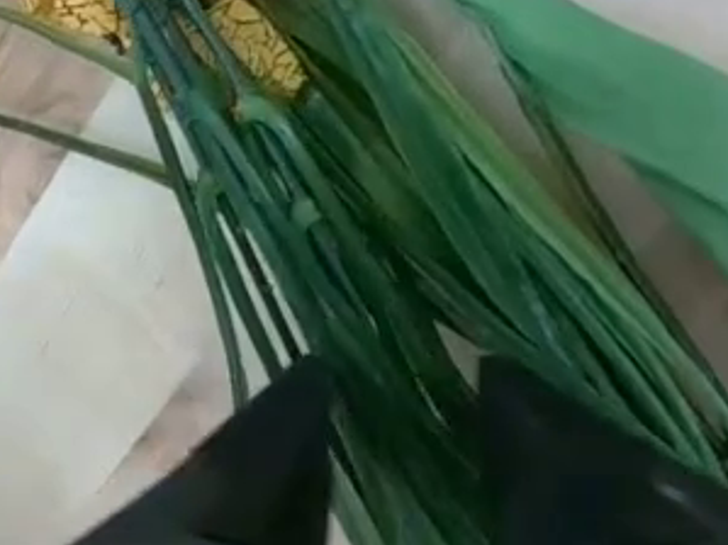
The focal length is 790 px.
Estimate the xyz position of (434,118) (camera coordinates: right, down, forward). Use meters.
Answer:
(0.010, -0.022, 0.111)

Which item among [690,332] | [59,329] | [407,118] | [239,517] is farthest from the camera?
[59,329]

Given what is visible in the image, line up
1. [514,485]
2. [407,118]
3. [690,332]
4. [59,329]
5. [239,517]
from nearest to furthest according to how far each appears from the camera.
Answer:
1. [239,517]
2. [514,485]
3. [407,118]
4. [690,332]
5. [59,329]

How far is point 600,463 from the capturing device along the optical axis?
2.90 inches

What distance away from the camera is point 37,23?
141 millimetres

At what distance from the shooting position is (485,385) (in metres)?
0.10

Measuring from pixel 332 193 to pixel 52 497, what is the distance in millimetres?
113

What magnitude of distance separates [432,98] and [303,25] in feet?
0.07

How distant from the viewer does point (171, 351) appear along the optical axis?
16.0 centimetres

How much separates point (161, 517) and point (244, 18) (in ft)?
0.24

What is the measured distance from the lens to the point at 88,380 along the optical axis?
166mm

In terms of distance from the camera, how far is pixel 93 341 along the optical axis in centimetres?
16.3

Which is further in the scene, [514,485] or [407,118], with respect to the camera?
[407,118]

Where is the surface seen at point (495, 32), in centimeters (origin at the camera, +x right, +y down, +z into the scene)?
(1.8, -3.3, 10.8)

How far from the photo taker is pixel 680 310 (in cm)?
13.4

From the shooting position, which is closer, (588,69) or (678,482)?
(678,482)

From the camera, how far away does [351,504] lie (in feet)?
0.39

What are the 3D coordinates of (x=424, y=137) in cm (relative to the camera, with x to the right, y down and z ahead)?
(0.8, -1.9, 11.1)

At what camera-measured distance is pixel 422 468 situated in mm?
112

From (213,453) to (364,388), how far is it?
0.04 m

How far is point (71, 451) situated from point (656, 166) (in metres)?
0.13

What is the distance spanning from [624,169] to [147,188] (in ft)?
0.28

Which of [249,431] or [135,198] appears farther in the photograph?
[135,198]
